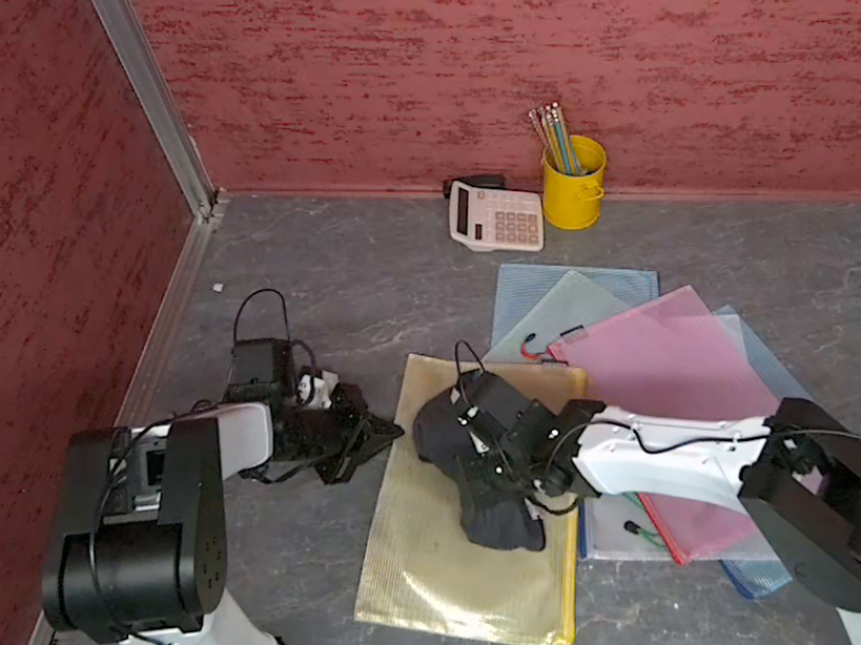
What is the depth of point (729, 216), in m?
1.221
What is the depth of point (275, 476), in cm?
80.8
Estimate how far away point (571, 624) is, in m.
0.819
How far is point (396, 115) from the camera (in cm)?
113.5
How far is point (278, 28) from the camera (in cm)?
102.3
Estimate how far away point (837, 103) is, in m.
1.116
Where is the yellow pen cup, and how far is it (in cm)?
(571, 204), 115.9 cm
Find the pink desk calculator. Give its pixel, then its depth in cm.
(488, 214), 117.7 cm
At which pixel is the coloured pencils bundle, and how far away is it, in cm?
(548, 119), 109.7 cm
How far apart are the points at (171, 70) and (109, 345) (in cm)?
39.2
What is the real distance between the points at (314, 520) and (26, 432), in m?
0.332
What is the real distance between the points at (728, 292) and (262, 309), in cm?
67.6
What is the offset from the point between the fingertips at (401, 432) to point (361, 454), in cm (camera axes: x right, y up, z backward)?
-3.2, -0.9, 7.6
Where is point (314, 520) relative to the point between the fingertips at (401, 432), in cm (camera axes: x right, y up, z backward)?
-9.3, -9.4, 4.7
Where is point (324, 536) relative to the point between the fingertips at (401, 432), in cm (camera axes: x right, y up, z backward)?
-7.9, -10.9, 5.8
